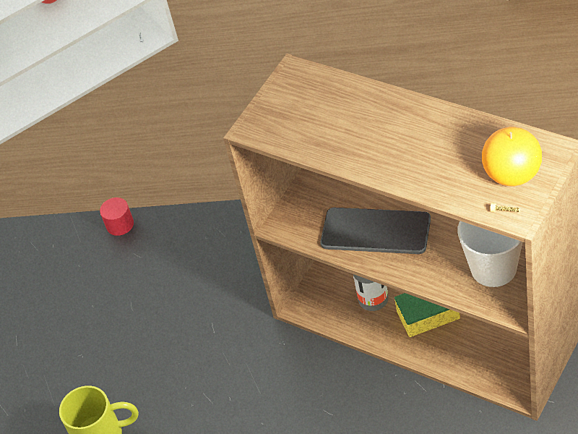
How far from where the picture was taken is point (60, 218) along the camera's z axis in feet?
8.121

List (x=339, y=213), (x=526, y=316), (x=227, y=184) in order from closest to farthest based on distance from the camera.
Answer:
(x=526, y=316)
(x=339, y=213)
(x=227, y=184)

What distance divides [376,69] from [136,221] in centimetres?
137.9

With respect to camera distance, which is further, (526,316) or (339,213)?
(339,213)

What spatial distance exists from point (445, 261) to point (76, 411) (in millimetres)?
623

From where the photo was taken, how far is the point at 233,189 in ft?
11.414

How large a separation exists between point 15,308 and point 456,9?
5.982 feet

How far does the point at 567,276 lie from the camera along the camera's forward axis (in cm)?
196.3

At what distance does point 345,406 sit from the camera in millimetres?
2140

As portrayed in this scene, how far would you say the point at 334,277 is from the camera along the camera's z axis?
2.289 metres

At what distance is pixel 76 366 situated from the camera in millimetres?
2266

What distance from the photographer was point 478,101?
139.39 inches

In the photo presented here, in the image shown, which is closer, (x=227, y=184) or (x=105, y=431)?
(x=105, y=431)

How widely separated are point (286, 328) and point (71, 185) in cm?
145.7

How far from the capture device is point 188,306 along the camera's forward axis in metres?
2.308

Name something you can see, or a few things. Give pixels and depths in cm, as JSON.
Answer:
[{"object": "phone", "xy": [376, 230], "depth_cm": 205.4}, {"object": "sponge", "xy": [422, 314], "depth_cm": 216.7}]

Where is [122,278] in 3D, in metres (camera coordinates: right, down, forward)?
(-0.283, 0.104, 2.368)

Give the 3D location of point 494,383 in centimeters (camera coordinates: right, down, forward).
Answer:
(31.2, 25.3, 211.6)
